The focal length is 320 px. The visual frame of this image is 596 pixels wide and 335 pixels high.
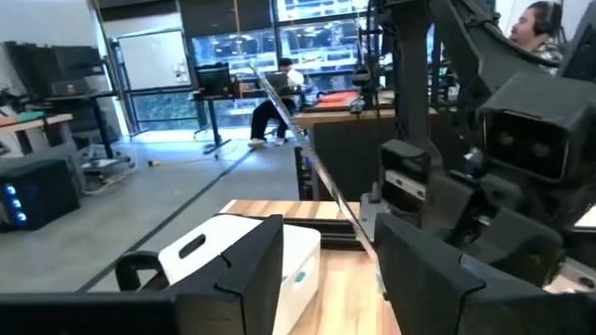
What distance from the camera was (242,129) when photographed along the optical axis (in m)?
4.515

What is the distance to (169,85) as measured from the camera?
4607 mm

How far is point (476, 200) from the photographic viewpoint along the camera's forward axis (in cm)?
19.2

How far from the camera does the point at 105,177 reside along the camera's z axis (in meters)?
3.474

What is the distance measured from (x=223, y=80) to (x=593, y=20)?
3935mm

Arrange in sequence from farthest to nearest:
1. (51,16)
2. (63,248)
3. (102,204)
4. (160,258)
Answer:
(51,16)
(102,204)
(63,248)
(160,258)

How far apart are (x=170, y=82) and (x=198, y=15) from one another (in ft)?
3.296

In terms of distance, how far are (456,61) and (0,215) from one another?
3.560 meters

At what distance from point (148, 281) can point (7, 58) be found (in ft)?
13.716

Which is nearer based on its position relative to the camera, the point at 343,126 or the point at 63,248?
the point at 343,126

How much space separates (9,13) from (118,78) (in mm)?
1366

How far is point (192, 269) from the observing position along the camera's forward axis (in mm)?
431

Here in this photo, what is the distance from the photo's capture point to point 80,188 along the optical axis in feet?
9.886

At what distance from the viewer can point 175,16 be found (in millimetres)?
4364

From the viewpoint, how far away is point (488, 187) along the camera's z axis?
192 millimetres

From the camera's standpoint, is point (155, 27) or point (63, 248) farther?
point (155, 27)

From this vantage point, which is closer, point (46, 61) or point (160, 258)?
point (160, 258)

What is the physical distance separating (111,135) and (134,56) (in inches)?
49.95

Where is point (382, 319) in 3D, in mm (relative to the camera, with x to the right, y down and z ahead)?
(103, 186, 388)

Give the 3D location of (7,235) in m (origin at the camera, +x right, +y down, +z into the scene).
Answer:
(-2.332, 0.545, 2.558)

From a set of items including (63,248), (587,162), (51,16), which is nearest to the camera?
(587,162)

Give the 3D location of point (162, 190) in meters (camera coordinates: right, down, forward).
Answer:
(-1.340, 0.230, 3.166)

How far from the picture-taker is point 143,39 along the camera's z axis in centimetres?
450.4
